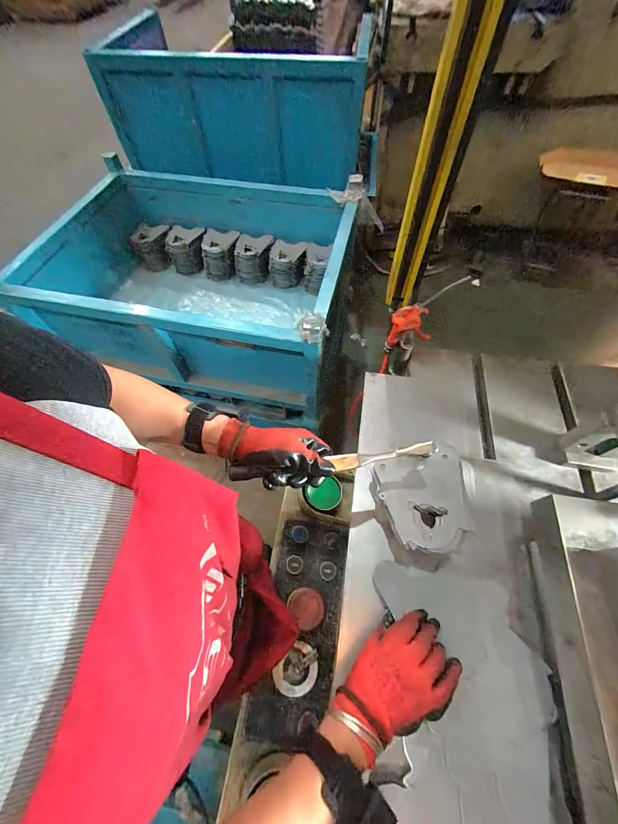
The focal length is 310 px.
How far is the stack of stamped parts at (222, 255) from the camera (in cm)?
125.9
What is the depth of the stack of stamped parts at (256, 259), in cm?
125.6
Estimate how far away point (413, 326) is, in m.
0.643
